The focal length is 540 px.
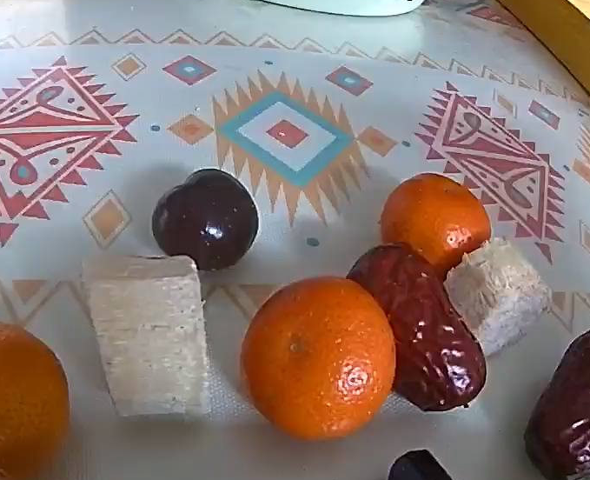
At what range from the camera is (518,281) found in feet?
0.42

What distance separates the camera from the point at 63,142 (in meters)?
0.17

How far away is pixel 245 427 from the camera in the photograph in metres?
0.12

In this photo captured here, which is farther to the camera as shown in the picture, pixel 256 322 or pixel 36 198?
pixel 36 198

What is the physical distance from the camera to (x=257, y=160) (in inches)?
7.29

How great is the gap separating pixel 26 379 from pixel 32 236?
7.1 cm

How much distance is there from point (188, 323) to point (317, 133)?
4.80 inches

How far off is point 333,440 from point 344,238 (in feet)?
0.22

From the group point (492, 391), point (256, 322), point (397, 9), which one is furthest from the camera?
point (397, 9)

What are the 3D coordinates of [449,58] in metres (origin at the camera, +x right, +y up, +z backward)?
(0.090, 0.101, -0.281)

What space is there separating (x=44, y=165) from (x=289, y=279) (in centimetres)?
9.1

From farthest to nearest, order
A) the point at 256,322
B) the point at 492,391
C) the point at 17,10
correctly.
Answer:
the point at 17,10 → the point at 492,391 → the point at 256,322

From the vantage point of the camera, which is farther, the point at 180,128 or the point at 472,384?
the point at 180,128

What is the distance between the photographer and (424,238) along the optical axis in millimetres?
143

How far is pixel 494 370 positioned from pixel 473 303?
0.097 feet

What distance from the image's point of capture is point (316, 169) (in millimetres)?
188

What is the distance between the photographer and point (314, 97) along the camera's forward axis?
0.726 ft

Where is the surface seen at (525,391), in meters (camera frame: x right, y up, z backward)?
(0.070, -0.041, -0.143)

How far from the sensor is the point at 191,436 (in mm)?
115

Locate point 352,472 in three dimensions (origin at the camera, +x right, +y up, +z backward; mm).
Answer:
(15, -53, -117)

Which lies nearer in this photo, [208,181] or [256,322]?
[256,322]

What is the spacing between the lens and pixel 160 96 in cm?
20.3

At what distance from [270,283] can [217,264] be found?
18 millimetres
